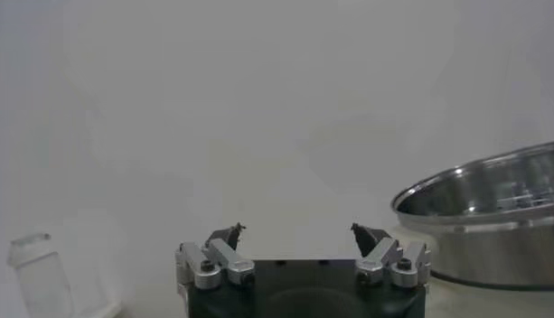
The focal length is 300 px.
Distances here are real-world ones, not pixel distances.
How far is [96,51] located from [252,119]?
0.34 meters

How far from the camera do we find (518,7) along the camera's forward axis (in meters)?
0.66

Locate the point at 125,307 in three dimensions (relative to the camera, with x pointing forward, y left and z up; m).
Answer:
(0.654, 0.336, -0.329)

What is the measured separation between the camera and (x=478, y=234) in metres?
0.28

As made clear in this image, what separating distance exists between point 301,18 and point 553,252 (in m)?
0.57

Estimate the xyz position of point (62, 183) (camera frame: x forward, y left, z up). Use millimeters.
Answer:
(612, 440, -51)

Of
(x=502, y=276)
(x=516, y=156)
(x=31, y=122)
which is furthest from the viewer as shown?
(x=31, y=122)

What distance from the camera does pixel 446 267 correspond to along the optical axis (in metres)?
0.32

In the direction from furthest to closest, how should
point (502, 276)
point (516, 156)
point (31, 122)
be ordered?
point (31, 122) > point (516, 156) > point (502, 276)

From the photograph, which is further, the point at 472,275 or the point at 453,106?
the point at 453,106

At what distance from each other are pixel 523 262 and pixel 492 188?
254mm

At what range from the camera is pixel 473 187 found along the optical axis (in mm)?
482

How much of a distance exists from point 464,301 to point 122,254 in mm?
627

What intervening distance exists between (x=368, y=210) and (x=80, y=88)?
654 millimetres

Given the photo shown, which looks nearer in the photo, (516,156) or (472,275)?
(472,275)

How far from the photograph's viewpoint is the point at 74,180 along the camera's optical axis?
613 millimetres

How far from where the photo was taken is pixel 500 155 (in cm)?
47.4

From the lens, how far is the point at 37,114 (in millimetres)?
594

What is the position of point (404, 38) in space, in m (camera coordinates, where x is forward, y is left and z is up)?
(0.651, -0.281, 0.266)

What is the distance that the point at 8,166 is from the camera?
597mm

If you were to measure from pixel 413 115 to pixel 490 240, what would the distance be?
1.427 feet

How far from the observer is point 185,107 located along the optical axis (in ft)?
2.04

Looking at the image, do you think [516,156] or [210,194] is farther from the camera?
[210,194]
